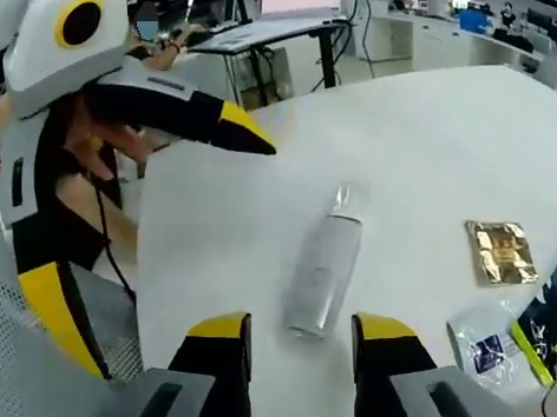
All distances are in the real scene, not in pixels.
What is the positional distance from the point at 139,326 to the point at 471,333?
247 mm

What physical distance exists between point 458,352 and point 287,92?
2.036 metres

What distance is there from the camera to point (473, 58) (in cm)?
141.1

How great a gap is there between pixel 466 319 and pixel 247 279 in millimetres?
162

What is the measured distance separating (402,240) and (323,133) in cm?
18.7

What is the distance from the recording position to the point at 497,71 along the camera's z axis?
18.76 inches

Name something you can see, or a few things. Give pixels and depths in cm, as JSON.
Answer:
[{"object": "silver bottle", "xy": [323, 271], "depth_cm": 15.0}, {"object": "white table", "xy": [425, 169], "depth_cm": 22.8}]

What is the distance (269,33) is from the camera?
36.6 centimetres

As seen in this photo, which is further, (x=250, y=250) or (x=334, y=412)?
(x=250, y=250)

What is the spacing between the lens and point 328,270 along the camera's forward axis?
149 millimetres

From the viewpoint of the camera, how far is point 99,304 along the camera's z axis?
6.33 inches

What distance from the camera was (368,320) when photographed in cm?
9.3

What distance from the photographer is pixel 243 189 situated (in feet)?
0.862

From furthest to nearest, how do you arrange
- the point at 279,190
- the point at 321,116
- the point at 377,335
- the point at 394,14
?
the point at 394,14
the point at 321,116
the point at 279,190
the point at 377,335

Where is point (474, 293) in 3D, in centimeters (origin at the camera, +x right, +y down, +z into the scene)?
(13.7, 6.2, 12.8)

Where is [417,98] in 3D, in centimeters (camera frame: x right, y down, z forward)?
(23.5, -19.2, 35.2)

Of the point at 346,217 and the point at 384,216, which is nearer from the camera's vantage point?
the point at 346,217

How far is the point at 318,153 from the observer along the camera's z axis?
28.2 centimetres
